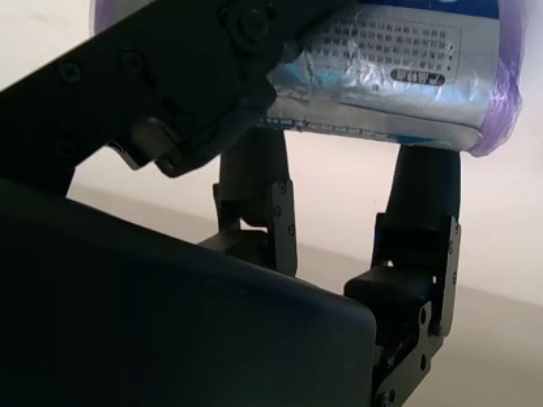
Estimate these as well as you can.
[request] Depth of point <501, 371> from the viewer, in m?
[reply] 0.652
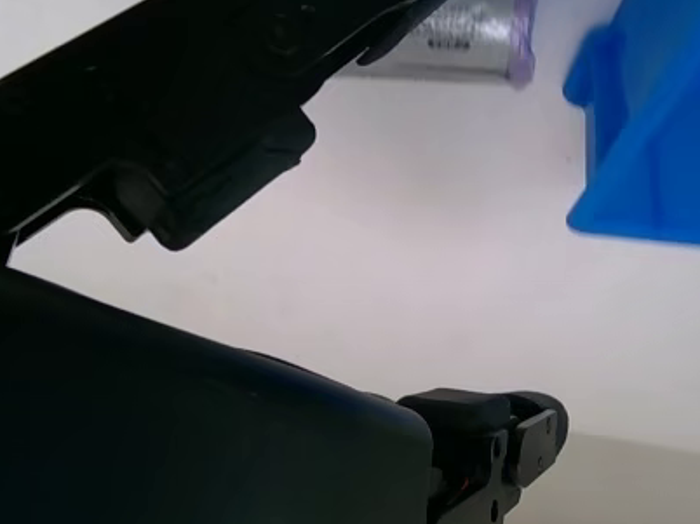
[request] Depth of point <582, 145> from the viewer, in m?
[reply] 0.331
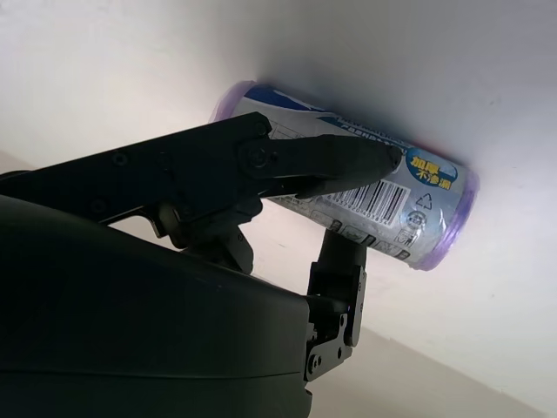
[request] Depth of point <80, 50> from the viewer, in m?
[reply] 0.203
